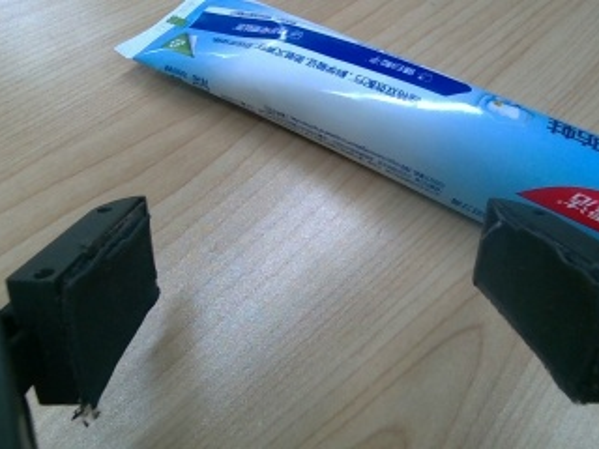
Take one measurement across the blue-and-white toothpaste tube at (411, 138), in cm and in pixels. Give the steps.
Physical span ≈ 3.4 cm
Edge pixels: (396, 178), (437, 73)
Span in pixels = √((437 - 396)² + (178 - 73)²) = 113 px
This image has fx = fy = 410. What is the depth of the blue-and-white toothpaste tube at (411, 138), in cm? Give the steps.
Distance from the camera = focal length × physical span / span in pixels = 410 × 3.4 / 113 = 12.3 cm
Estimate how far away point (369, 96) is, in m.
0.125
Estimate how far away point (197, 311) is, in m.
0.122
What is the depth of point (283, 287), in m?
0.127
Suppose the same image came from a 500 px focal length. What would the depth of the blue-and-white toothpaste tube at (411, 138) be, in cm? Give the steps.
Distance from the camera = focal length × physical span / span in pixels = 500 × 3.4 / 113 = 15.0 cm
